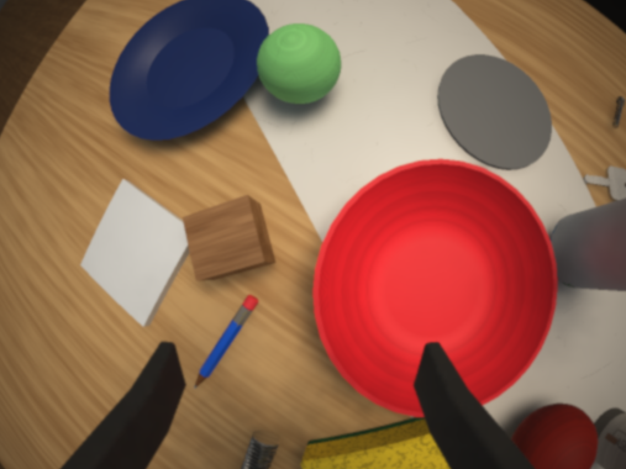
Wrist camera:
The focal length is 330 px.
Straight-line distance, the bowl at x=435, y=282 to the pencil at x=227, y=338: 14.2 centimeters.
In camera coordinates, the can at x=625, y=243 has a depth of 11.4 centimeters.
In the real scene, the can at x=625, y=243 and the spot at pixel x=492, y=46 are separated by 18.8 centimeters, point to point.
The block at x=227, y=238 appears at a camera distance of 19.8 centimeters.
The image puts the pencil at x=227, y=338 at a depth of 21.3 centimeters.
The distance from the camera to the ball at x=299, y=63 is 18.0 centimeters.
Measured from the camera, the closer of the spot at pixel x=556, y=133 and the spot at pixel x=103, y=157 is the spot at pixel x=556, y=133.
